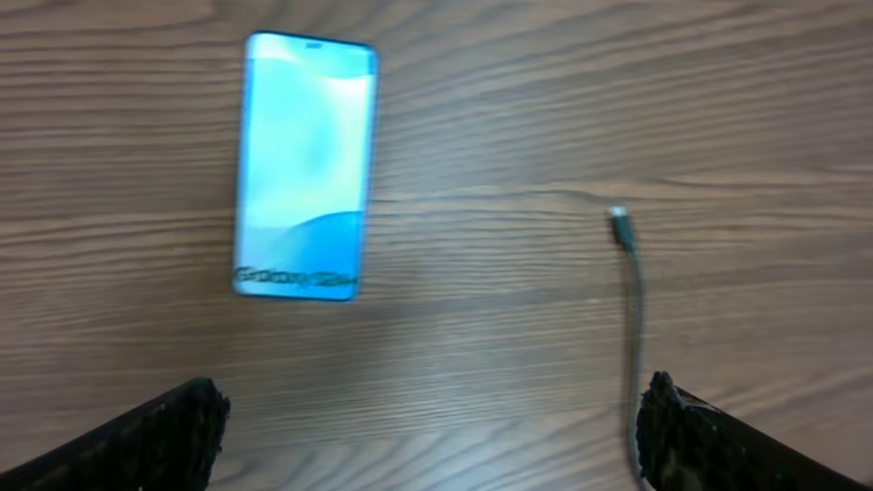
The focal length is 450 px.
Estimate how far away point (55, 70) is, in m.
0.25
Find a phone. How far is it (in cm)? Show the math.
Pixel: (303, 162)
Edges: (297, 298), (312, 38)
Span in the image = √((312 − 297)² + (298 − 38)²) = 260 px
True span ≈ 15.7 cm
Depth = focal length × true span / span in the image = 450 × 15.7 / 260 = 27.2 cm
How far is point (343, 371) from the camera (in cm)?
29.2
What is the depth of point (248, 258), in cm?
26.7
